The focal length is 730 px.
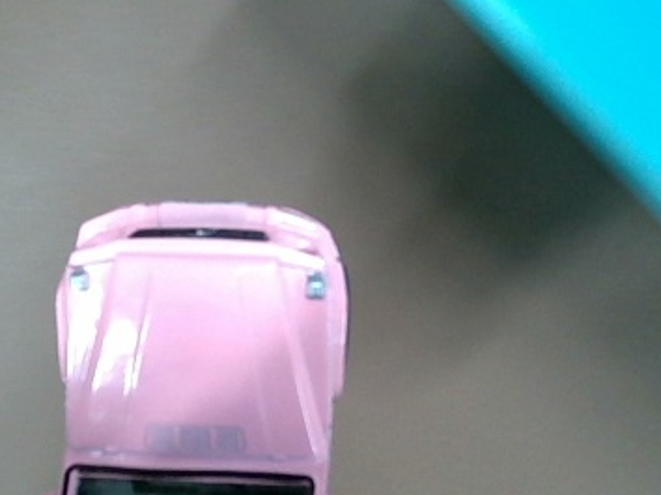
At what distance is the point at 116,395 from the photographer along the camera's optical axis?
4.86 inches

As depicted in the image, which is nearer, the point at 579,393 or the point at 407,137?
the point at 407,137

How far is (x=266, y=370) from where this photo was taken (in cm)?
12.6

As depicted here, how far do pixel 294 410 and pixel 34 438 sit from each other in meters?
0.227

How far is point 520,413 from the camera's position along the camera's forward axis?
1.012 feet

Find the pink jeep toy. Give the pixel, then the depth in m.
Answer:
[202,367], 0.125 m

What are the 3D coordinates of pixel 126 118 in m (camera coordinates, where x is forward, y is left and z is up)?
(0.266, 0.076, 0.048)

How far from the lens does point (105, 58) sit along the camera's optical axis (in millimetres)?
259

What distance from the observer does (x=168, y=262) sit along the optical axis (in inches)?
4.96

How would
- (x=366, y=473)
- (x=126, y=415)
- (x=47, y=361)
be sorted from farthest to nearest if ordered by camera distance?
(x=366, y=473), (x=47, y=361), (x=126, y=415)

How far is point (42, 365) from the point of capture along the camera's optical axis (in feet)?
0.973

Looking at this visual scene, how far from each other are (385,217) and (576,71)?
82 mm

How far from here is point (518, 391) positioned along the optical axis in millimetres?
305

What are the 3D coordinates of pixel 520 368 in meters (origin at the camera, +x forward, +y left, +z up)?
(0.302, -0.077, -0.050)

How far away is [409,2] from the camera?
0.257 m

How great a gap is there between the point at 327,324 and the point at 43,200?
0.185 meters

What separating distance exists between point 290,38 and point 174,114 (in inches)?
1.97

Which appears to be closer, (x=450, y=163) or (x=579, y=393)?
(x=450, y=163)
